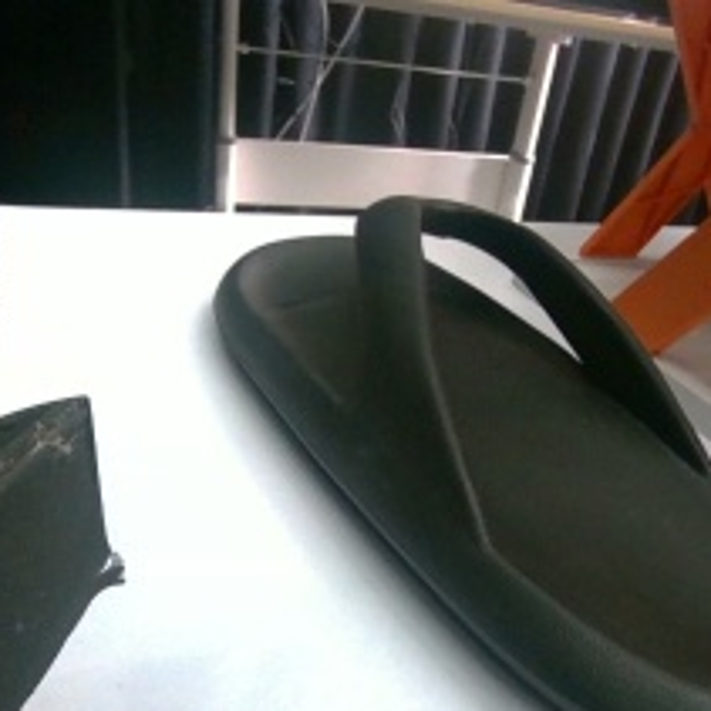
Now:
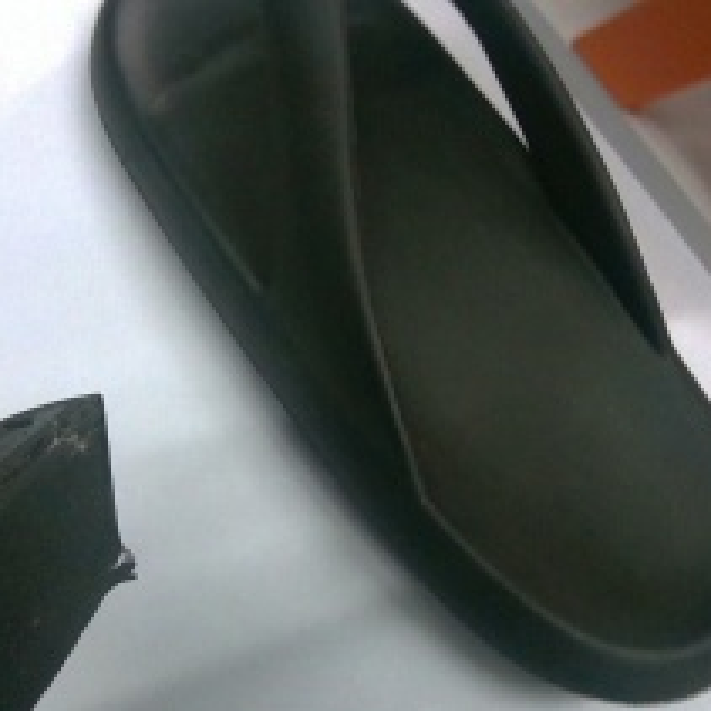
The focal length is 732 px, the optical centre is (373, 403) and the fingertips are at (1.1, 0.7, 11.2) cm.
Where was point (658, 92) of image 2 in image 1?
[678, 332]
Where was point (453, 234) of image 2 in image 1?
[507, 396]
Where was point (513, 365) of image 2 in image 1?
[566, 475]
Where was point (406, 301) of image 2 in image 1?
[469, 432]
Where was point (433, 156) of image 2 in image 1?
[489, 353]
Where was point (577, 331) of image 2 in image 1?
[628, 464]
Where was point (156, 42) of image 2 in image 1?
[271, 284]
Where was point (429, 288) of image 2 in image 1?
[487, 426]
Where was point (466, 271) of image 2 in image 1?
[520, 418]
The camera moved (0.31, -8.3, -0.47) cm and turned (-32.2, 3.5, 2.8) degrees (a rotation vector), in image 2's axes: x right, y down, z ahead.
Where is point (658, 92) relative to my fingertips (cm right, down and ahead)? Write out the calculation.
Match in image 1: (678, 332)
Lens distortion: small
Without the rotation = (678, 332) rotated by (32.2, -3.5, -2.8) degrees = (681, -174)
Shift in y = -174 - 92 = -266 px
Pixels from centre = -174 - 403 = -577 px
Depth = (focal length · move down - pixels from centre · move ahead) / shift = (732 · (-8.3) - (-577) · (-0.47)) / (-266) = (-6075.6 - 271.19) / (-266) = -6346.79 / (-266) = 23.9 cm
Right of the camera = (x - centre x) · depth / focal length = (658 - 373) · 23.9 / 732 = 9.3 cm
Down from the camera = (y - centre y) · depth / focal length = (92 - 403) · 23.9 / 732 = -10.2 cm
Offset = (right, down, depth) - fingertips = (9.3, -10.2, 23.9) - (1.1, 0.7, 11.2) = (8.2, -10.9, 12.7) cm
Is that point where the fingertips would close? no
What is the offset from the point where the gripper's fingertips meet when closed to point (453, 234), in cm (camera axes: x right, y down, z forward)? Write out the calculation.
Match in image 1: (507, 396)
Lens distortion: small
Without the rotation = (507, 396) rotated by (32.2, -3.5, -2.8) degrees = (469, -72)
Shift in y = -72 - 234 = -306 px
Pixels from centre = -72 - 403 = -475 px
Depth = (focal length · move down - pixels from centre · move ahead) / shift = (732 · (-8.3) - (-475) · (-0.47)) / (-306) = (-6075.6 - 223.25) / (-306) = -6298.85 / (-306) = 20.6 cm
Right of the camera = (x - centre x) · depth / focal length = (453 - 373) · 20.6 / 732 = 2.3 cm
Down from the camera = (y - centre y) · depth / focal length = (234 - 403) · 20.6 / 732 = -4.8 cm
Offset = (right, down, depth) - fingertips = (2.3, -4.8, 20.6) - (1.1, 0.7, 11.2) = (1.2, -5.5, 9.4) cm
Is that point where the fingertips would close? no
